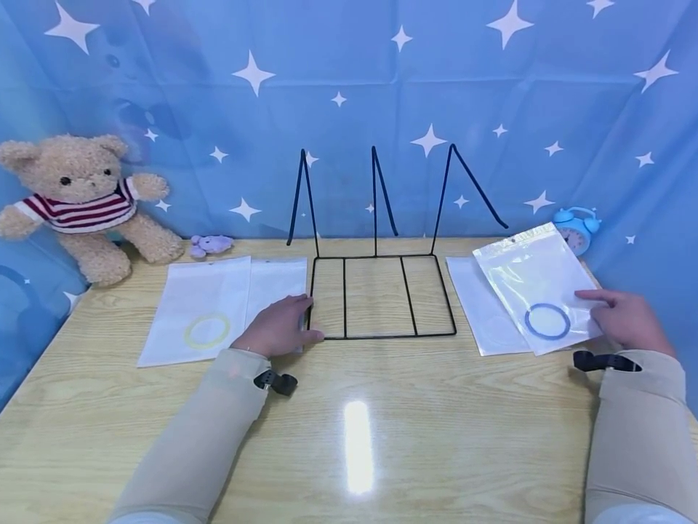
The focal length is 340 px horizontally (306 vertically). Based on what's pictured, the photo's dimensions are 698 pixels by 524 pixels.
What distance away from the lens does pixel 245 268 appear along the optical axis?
0.70 metres

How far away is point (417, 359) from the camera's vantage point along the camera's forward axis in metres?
0.56

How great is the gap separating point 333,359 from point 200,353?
0.21 metres

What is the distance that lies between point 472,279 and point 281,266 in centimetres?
38.5

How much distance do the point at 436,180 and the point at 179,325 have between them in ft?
1.82

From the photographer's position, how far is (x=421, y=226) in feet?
2.43

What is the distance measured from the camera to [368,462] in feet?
1.47

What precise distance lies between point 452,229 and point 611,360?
0.39 meters

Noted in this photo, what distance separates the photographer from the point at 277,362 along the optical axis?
55.3 cm

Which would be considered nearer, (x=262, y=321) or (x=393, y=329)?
(x=262, y=321)

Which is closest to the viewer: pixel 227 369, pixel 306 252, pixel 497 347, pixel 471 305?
pixel 227 369

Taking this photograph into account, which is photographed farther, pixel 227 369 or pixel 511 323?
pixel 511 323

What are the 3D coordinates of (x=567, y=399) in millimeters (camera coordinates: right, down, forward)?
(329, 229, 501)

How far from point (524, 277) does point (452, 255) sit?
0.492 feet

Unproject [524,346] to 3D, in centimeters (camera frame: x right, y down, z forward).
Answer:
(29.4, 15.7, 56.1)

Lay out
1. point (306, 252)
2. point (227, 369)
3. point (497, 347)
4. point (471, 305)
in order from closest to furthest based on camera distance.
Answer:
point (227, 369) < point (497, 347) < point (471, 305) < point (306, 252)

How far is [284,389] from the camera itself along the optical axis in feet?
1.64

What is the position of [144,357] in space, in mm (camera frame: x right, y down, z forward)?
(-322, 167, 560)

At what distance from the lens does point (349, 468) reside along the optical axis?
0.44 m

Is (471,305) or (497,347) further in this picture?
(471,305)

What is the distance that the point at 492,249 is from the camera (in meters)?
0.65

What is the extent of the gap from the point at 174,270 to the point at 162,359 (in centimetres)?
21.3

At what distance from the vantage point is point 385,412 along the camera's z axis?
1.618 ft
